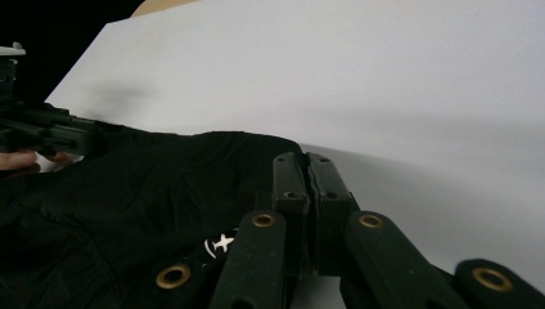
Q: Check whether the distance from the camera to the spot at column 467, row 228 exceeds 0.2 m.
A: No
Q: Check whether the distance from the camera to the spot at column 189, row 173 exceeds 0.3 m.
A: No
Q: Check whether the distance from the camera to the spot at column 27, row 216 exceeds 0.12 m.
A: Yes
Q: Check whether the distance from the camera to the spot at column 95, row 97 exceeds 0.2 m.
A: Yes
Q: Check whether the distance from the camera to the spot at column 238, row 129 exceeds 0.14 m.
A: Yes
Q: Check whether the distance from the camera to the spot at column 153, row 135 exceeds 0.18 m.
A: Yes
